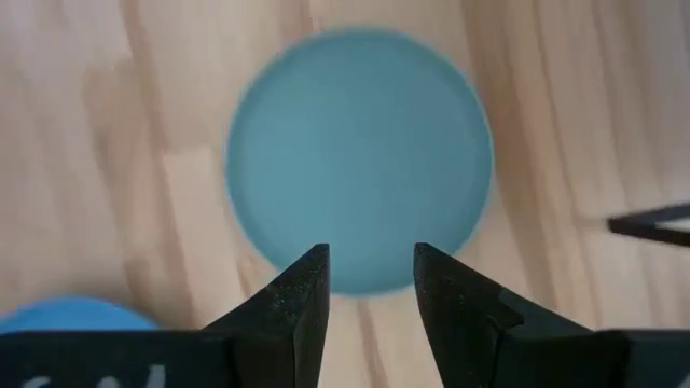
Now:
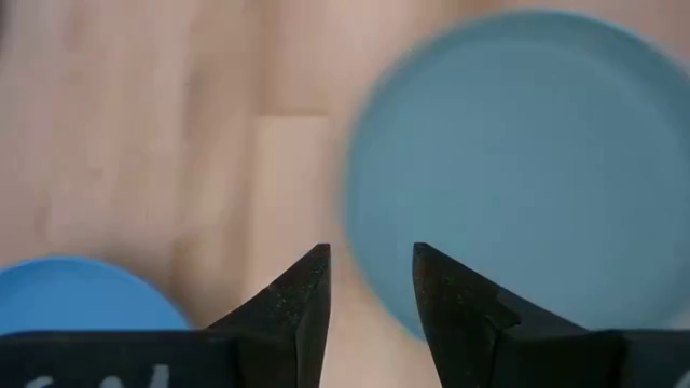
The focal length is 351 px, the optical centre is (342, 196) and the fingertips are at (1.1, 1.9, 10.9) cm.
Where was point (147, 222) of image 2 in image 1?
[98, 256]
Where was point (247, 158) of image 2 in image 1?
[161, 190]
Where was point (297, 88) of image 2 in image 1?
[183, 128]
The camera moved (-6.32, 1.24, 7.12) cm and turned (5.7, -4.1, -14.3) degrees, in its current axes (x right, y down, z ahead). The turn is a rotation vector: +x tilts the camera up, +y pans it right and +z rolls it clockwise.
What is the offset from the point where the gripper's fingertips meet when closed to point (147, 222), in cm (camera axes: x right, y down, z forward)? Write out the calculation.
In image 1: (98, 256)
Lens distortion: small
Without the rotation = (98, 256) rotated by (-5.7, 4.1, 14.3) degrees = (119, 231)
Parallax in x = 119 - 147 = -28 px
Pixels from centre = 119 - 342 = -223 px
Depth = (focal length * move right - pixels from centre * move ahead) / parallax = (351 * (-6.32) - (-223) * 7.12) / (-28) = (-2218.32 - (-1587.76)) / (-28) = -630.56 / (-28) = 22.5 cm
Right of the camera = (x - centre x) * depth / focal length = (147 - 342) * 22.5 / 351 = -12.5 cm
Down from the camera = (y - centre y) * depth / focal length = (222 - 196) * 22.5 / 351 = 1.7 cm
From the fingertips = (right, down, depth) - fingertips = (-12.5, 1.7, 22.5) - (1.1, 1.9, 10.9) = (-13.6, -0.2, 11.6) cm
Between the fingers? no
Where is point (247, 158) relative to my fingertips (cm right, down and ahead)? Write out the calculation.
In image 1: (161, 190)
Lens distortion: small
Without the rotation = (161, 190) rotated by (-5.7, 4.1, 14.3) degrees = (194, 184)
Parallax in x = 194 - 247 = -53 px
Pixels from centre = 194 - 342 = -148 px
Depth = (focal length * move right - pixels from centre * move ahead) / parallax = (351 * (-6.32) - (-148) * 7.12) / (-53) = (-2218.32 - (-1053.76)) / (-53) = -1164.56 / (-53) = 22.0 cm
Right of the camera = (x - centre x) * depth / focal length = (247 - 342) * 22.0 / 351 = -6.0 cm
Down from the camera = (y - centre y) * depth / focal length = (158 - 196) * 22.0 / 351 = -2.4 cm
From the fingertips = (right, down, depth) - fingertips = (-6.0, -2.4, 22.0) - (1.1, 1.9, 10.9) = (-7.1, -4.3, 11.1) cm
Between the fingers? no
